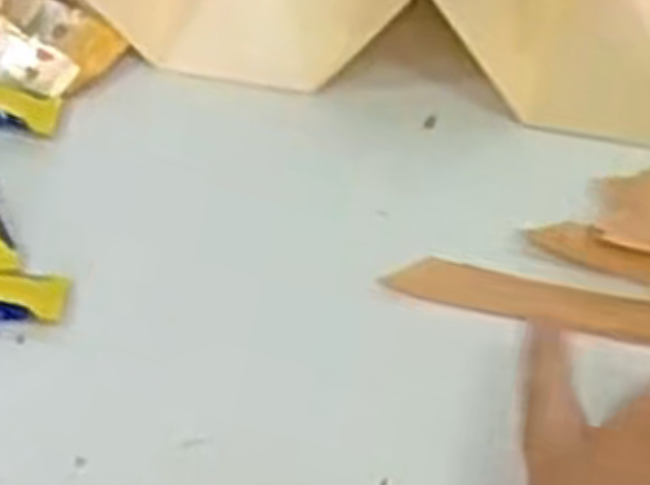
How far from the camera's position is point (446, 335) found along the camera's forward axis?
48.7 cm

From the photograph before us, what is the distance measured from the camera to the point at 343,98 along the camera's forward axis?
58.7cm

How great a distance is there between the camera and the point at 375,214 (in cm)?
53.3

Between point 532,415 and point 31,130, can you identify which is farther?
point 31,130

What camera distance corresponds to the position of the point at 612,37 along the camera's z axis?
553 mm

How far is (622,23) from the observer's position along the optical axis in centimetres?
55.1

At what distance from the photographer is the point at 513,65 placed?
569 millimetres

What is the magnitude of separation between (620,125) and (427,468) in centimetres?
17.8

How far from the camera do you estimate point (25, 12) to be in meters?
0.61

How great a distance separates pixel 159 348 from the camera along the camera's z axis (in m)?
0.49

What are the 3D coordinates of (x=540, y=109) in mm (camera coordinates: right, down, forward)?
(86, -53, 565)

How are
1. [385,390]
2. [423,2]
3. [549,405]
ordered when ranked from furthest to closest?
1. [423,2]
2. [385,390]
3. [549,405]

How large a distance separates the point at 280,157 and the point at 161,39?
0.09m

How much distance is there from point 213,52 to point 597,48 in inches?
6.31

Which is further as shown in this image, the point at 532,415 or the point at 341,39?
the point at 341,39

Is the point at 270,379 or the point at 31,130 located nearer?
the point at 270,379

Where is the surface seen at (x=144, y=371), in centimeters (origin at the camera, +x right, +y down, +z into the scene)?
(-6.2, 4.5, 48.7)

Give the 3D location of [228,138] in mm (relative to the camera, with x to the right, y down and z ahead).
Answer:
(-39, -42, 574)

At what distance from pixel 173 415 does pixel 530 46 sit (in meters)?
0.21

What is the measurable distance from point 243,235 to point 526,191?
0.355 ft

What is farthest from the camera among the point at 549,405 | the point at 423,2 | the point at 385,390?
the point at 423,2

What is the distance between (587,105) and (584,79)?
11 millimetres

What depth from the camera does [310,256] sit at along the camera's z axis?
0.52m
